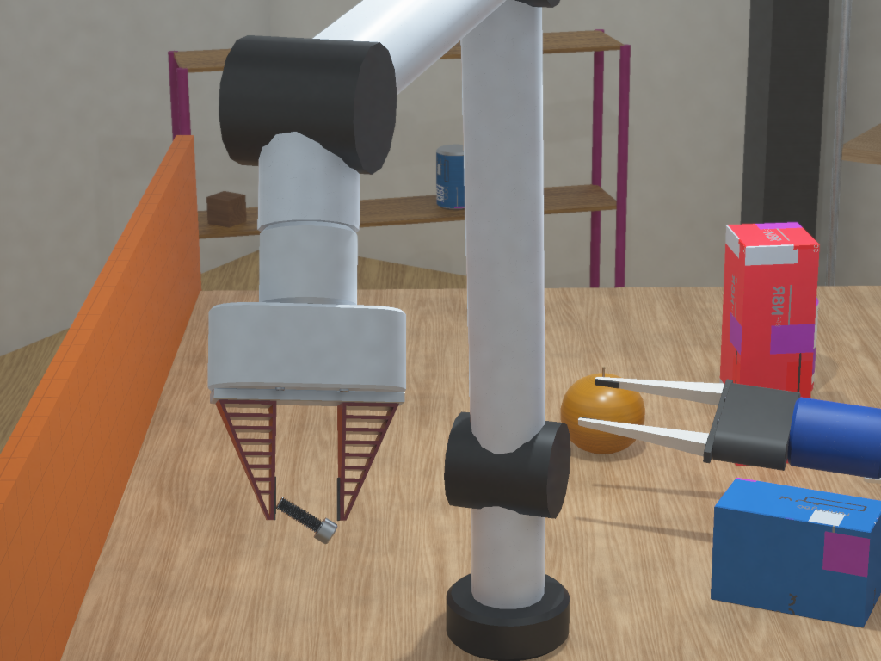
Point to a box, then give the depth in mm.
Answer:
(769, 306), 1726 mm

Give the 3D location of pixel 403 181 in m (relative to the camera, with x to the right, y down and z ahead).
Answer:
(-0.100, -0.406, 5.279)

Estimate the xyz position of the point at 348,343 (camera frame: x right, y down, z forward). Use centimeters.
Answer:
(-4.8, 0.7, 102.2)

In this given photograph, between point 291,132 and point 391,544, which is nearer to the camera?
point 291,132

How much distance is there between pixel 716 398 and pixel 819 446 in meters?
0.11

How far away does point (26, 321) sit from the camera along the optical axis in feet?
15.54

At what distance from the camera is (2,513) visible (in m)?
1.26

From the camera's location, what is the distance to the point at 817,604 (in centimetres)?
148.7

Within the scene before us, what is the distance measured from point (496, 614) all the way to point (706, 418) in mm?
519

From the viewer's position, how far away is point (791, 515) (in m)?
1.48

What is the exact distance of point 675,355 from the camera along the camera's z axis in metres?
2.06

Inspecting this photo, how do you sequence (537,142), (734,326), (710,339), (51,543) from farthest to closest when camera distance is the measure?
(710,339)
(734,326)
(51,543)
(537,142)

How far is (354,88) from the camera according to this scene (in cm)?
101.7

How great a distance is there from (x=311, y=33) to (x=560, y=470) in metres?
4.01

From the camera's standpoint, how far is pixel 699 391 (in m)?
1.65

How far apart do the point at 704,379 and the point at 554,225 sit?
309.3 centimetres

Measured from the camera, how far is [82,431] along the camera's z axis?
5.031 feet

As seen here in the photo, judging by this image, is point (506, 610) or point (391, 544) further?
point (391, 544)
